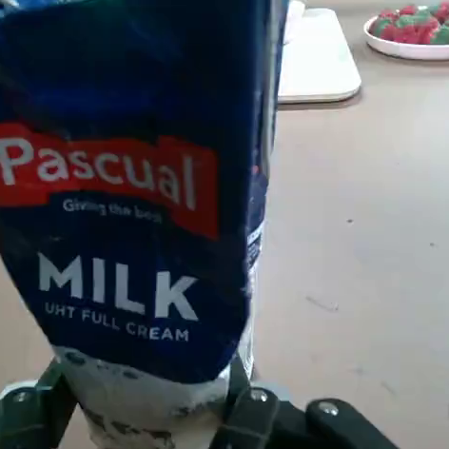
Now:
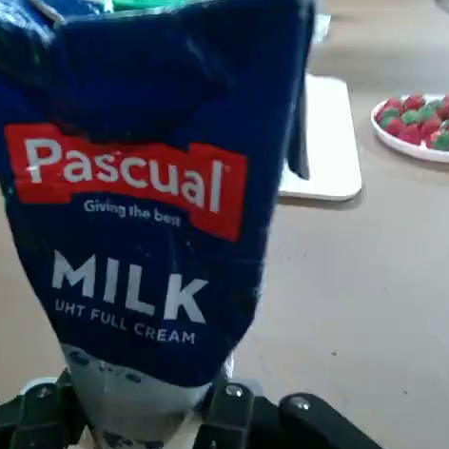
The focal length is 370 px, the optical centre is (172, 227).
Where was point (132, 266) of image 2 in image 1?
moved
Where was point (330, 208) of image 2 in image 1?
[329, 106]
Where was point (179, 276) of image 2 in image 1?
moved
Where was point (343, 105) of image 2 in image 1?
[334, 24]
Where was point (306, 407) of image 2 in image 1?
on the gripper
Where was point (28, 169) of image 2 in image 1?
moved
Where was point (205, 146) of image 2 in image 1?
moved
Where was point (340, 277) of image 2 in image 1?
[344, 158]
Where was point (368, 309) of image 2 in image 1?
[378, 181]
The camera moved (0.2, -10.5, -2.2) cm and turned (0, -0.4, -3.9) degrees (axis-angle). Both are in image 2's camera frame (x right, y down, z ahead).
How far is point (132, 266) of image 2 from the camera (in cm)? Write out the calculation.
Same point in image 1: it moved, so can't triangulate
Depth by eye ≈ 8.7 cm
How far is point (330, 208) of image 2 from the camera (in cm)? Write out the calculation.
Same point in image 1: (329, 106)
Lens distortion: small
Without the rotation = (329, 106) rotated by (0, 0.4, 3.9) degrees = (340, 117)
Shift in y = 117 - 208 = -91 px
Pixels from centre = 117 - 227 = -110 px
Depth = (focal length * move down - pixels from centre * move ahead) / shift = (370 * (-10.5) - (-110) * (-2.2)) / (-91) = (-3885 - 242) / (-91) = -4127 / (-91) = 45.4 cm
